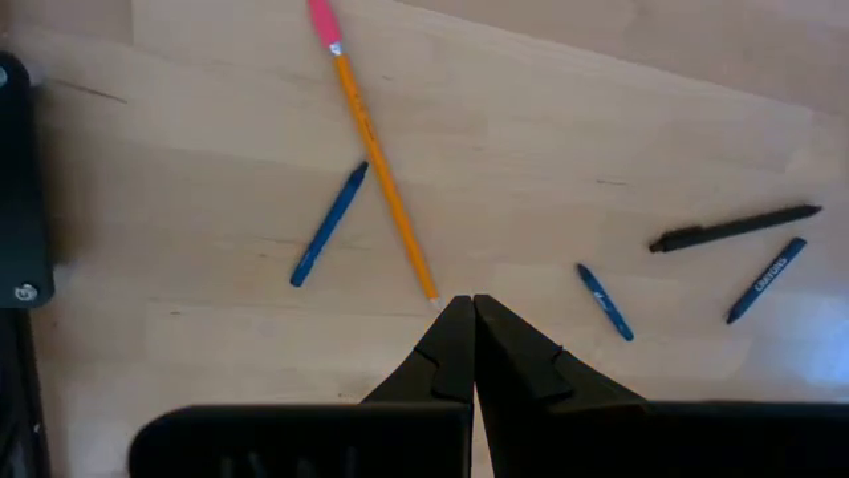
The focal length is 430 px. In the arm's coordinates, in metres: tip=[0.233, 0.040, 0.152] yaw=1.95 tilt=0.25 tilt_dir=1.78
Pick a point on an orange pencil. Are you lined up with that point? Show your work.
Orange pencil: at (325, 21)
Where the gripper would land: (380, 175)
Offset right in the picture ≈ -0.024 m
Offset up in the picture ≈ 0.082 m
Picture right, in the arm's axes = (cos(yaw), sin(yaw)) = (cos(1.95), sin(1.95)) = (-0.370, 0.929)
Picture up, in the arm's axes = (-sin(yaw), cos(yaw)) = (-0.929, -0.370)
Move = offset right × picture right + offset up × picture up = -0.024 × (-0.370, 0.929) + 0.082 × (-0.929, -0.370) = (-0.067, -0.053) m
Goal = tip + move = (0.233, 0.040) + (-0.067, -0.053) = (0.166, -0.013) m
Distance to move = √((-0.067)² + (-0.053)²) = 0.085 m
Lined up (within 0.02 m)? 0.085 ≥ 0.02, so no
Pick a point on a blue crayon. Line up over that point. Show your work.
Blue crayon: at (793, 247)
Where the gripper would land: (380, 175)
Offset right in the picture ≈ 0.333 m
Offset up in the picture ≈ -0.078 m
Picture right, in the arm's axes = (cos(yaw), sin(yaw)) = (cos(1.95), sin(1.95)) = (-0.370, 0.929)
Picture up, in the arm's axes = (-sin(yaw), cos(yaw)) = (-0.929, -0.370)
Move = offset right × picture right + offset up × picture up = 0.333 × (-0.370, 0.929) + (-0.078) × (-0.929, -0.370) = (-0.051, 0.338) m
Goal = tip + move = (0.233, 0.040) + (-0.051, 0.338) = (0.182, 0.378) m
Distance to move = √((-0.051)² + 0.338²) = 0.342 m
Lined up before moving (within 0.02 m)? 0.342 ≥ 0.02, so no
